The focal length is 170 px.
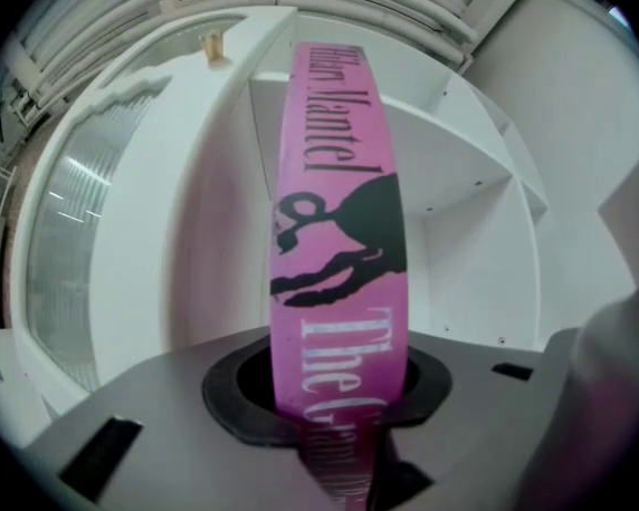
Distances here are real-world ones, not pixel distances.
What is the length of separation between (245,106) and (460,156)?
10.20 inches

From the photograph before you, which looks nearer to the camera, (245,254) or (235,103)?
(235,103)

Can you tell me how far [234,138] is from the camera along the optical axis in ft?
0.338

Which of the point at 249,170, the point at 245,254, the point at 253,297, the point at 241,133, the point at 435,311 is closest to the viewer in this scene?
the point at 241,133

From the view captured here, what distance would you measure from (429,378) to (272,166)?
0.263 meters

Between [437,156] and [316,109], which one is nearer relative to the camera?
[316,109]

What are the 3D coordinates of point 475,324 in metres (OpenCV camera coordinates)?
(0.290, 0.135, 0.236)

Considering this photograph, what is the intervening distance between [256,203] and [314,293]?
199 mm

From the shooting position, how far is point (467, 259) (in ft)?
0.869

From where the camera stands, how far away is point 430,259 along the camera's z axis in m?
0.365

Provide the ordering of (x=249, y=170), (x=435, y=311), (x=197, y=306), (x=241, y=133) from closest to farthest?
(x=197, y=306) → (x=241, y=133) → (x=249, y=170) → (x=435, y=311)

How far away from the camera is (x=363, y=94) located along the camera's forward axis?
60 mm

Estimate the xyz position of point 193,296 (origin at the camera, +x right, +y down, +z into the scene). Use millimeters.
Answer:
(-68, 23, 79)

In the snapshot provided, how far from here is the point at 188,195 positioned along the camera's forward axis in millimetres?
67

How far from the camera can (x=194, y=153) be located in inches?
2.59

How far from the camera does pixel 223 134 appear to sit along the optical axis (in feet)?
0.286

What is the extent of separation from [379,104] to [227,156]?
0.338ft

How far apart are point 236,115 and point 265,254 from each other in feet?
0.776

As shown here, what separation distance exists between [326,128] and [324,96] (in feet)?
0.076

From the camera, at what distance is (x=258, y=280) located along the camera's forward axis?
0.267 meters

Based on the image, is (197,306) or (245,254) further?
(245,254)

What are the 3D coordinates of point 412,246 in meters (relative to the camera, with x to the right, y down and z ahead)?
(0.222, -0.021, 0.369)

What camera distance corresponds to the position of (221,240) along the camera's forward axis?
0.377ft
